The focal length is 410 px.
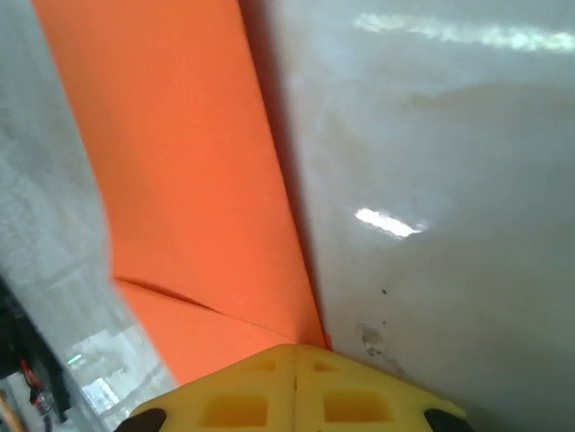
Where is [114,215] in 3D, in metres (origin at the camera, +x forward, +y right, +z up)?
(0.142, -0.060, 0.000)

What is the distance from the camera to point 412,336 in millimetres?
72

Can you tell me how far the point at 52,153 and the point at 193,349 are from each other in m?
0.11

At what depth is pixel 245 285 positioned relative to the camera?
3.96 inches

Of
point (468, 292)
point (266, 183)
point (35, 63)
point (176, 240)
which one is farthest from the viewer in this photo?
point (35, 63)

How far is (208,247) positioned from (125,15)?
2.37 inches

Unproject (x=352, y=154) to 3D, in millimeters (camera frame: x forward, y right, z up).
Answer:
(70, 11, 11)

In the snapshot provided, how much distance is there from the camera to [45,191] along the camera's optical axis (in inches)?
8.08

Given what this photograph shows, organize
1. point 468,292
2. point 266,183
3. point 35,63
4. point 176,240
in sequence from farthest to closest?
point 35,63 > point 176,240 > point 266,183 > point 468,292

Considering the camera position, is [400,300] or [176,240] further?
[176,240]

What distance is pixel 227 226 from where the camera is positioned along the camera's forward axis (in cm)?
9.7

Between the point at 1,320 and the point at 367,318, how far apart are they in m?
0.39

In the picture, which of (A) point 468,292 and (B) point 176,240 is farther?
(B) point 176,240

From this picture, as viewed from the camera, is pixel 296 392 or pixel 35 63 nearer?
pixel 296 392

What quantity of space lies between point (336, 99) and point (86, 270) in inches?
6.62

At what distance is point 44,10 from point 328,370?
13.6cm

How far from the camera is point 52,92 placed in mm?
158

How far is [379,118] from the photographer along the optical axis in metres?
0.06

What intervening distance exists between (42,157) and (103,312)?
7.8cm

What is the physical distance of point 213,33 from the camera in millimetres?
80

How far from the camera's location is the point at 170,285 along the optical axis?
13.0cm

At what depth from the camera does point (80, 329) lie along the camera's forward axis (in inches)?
9.34

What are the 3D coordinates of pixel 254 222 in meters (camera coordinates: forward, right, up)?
(0.090, -0.007, -0.001)
